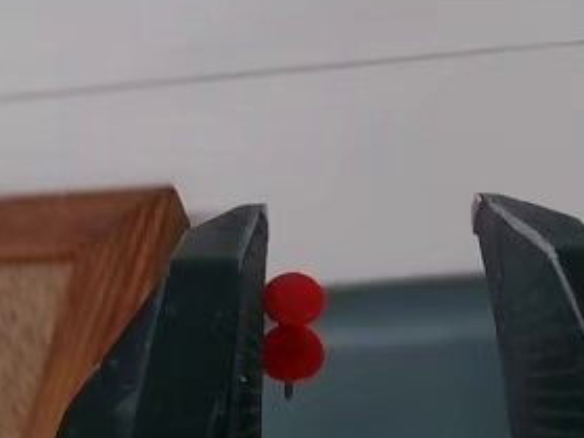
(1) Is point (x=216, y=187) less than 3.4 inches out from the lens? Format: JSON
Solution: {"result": false}
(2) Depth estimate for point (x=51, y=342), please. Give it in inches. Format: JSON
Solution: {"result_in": 6.3}
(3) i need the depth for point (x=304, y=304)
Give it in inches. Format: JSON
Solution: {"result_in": 4.0}
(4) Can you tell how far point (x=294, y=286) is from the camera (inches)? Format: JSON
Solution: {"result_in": 4.1}
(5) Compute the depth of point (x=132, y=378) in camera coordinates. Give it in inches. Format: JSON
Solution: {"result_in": 2.7}
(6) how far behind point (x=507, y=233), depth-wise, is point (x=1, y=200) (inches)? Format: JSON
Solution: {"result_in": 3.8}
